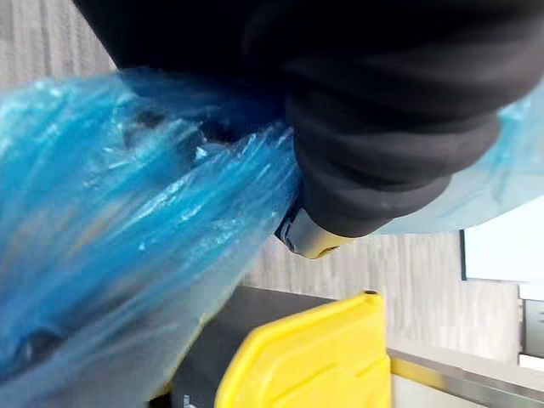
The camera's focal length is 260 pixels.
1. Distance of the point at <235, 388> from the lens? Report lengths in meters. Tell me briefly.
The point at <235, 388> sits 0.251 meters from the camera.
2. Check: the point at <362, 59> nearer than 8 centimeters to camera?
Yes
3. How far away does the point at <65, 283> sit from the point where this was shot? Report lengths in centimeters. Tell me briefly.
The distance from the camera to the point at <65, 283> is 7.0 centimeters.
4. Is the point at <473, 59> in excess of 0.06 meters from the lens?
No
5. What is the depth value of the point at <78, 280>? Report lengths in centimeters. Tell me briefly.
From the lens, the point at <78, 280> is about 7.0 centimeters away.
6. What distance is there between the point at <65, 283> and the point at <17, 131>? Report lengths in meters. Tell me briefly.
Straight-line distance, the point at <65, 283> to the point at <17, 131>: 0.042 meters.
